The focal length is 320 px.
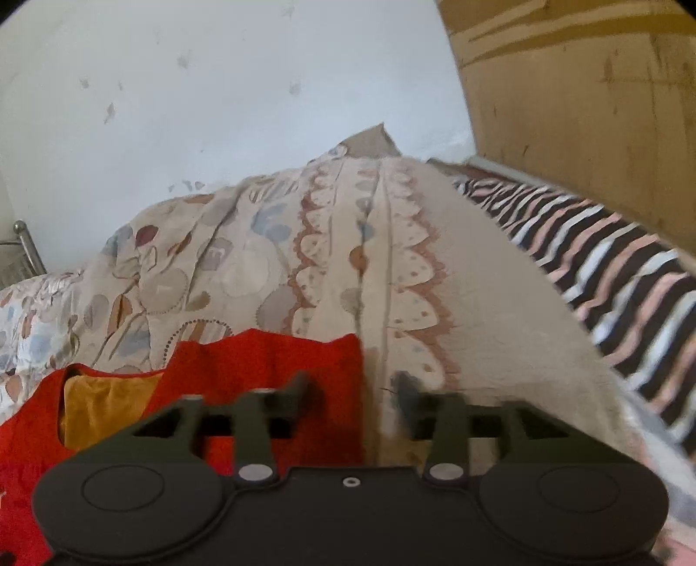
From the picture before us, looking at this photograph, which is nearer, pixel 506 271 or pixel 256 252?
pixel 506 271

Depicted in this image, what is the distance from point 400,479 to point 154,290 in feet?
1.219

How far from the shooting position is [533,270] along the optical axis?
0.830 ft

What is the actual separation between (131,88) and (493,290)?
1477mm

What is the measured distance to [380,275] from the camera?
0.847 feet

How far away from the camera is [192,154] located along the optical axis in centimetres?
106.6

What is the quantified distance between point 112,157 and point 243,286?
1320 millimetres

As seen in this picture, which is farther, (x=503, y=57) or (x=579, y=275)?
(x=503, y=57)

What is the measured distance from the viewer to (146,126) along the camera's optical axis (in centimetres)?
98.0

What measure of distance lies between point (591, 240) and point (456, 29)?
0.995 metres

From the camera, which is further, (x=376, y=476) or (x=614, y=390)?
(x=614, y=390)

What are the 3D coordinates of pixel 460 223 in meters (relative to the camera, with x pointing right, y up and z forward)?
(0.108, 0.077, 0.303)

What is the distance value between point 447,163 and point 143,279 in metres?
1.014

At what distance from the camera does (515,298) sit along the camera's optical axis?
22.1 cm

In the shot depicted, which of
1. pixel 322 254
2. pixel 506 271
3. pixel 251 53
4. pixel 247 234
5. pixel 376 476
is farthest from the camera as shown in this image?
pixel 251 53

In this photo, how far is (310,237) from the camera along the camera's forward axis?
32.5cm

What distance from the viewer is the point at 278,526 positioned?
0.136ft

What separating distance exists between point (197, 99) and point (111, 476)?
4.337 ft

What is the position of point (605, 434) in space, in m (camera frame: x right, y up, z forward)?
(0.141, -0.074, 0.128)

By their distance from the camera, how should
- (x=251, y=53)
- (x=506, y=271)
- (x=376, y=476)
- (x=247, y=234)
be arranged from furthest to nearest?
(x=251, y=53)
(x=247, y=234)
(x=506, y=271)
(x=376, y=476)

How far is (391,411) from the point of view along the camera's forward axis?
6.23 inches

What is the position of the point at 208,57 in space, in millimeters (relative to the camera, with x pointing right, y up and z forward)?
(-537, 905, 871)

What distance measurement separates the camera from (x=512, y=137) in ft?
2.556
